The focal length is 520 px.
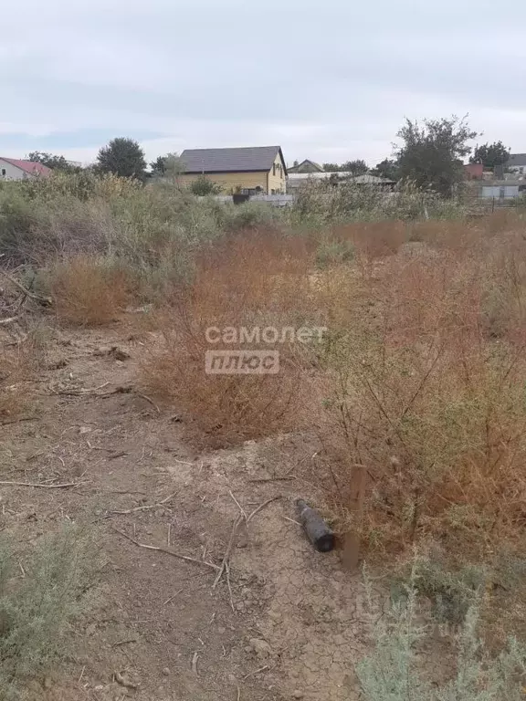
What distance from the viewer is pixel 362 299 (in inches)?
225

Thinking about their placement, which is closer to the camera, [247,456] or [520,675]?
[520,675]

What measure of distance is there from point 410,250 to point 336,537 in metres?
6.74

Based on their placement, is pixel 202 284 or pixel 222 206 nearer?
pixel 202 284

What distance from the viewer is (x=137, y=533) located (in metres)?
2.59

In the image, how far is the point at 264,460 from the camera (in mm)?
3117

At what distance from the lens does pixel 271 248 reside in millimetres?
6887

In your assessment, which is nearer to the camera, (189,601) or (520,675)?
(520,675)

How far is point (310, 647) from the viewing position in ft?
6.40

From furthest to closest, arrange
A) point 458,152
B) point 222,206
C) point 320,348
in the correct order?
point 458,152 > point 222,206 > point 320,348

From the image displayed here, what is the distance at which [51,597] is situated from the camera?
5.84ft

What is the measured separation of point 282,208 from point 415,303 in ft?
29.4

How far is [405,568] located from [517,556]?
1.44 feet

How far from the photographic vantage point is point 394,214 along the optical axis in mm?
13250

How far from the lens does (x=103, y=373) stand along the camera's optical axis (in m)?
4.72

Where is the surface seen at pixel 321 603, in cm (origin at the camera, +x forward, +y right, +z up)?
(213, 24, -103)

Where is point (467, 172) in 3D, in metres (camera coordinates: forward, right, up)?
(19.88, 7.74, 6.73)

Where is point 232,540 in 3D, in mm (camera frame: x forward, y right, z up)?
(2518, -147, -914)

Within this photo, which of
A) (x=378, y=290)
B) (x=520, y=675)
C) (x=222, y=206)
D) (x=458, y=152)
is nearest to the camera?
(x=520, y=675)

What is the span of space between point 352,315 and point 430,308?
121 centimetres

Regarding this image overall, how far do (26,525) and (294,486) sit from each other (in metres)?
1.38

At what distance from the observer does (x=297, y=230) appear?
990cm

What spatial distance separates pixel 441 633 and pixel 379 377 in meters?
1.06
